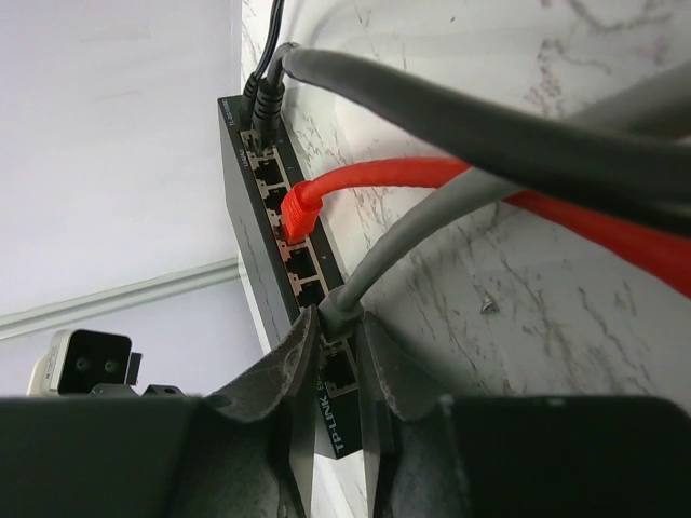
Prompt: Distance of the surface at <283, 362> from the lens?
Response: 9.7 centimetres

Prompt: Pick the nearer of the surface at <424, 342> and the surface at <103, 79>.
Response: the surface at <424, 342>

Prompt: Distance between the surface at <103, 79> and the surface at <382, 362> please
Response: 24.9 centimetres

Prompt: For this image, is the surface at <382, 362> less than 5.5 centimetres away from the camera? Yes or no?
Response: no

